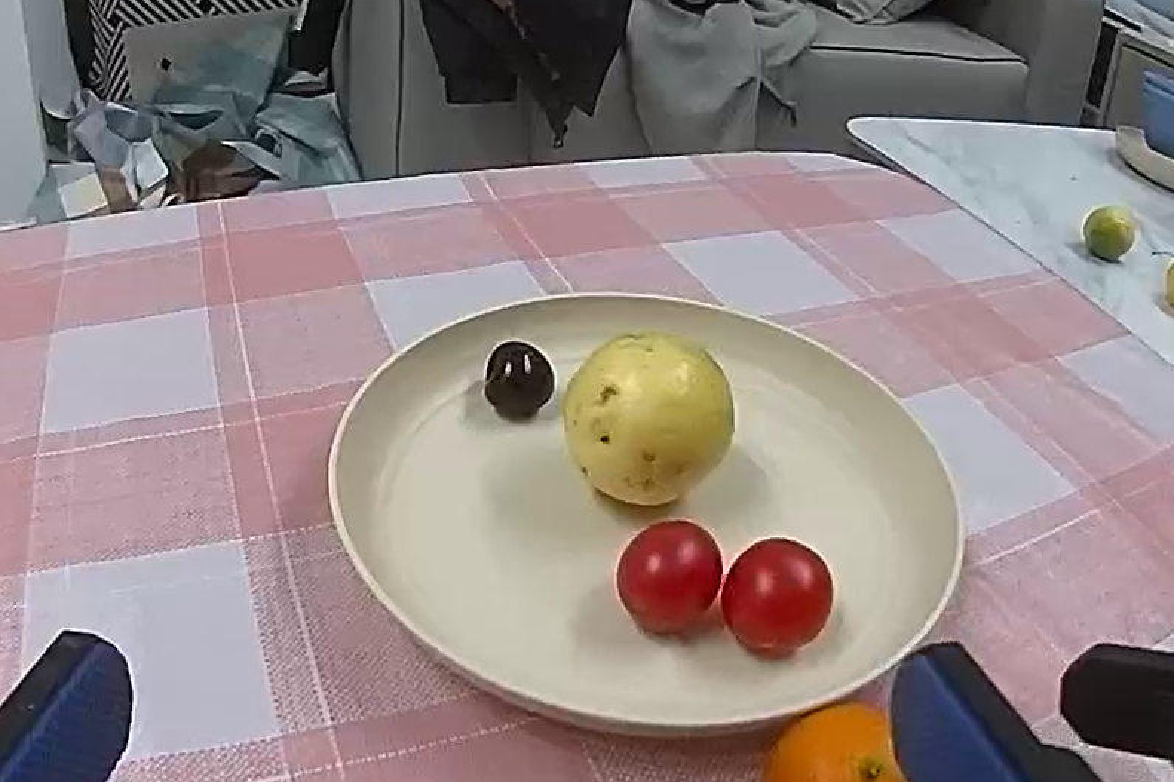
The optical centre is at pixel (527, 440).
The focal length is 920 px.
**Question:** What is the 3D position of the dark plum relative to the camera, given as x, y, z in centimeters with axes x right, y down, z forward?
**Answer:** (0.2, 0.0, 31.7)

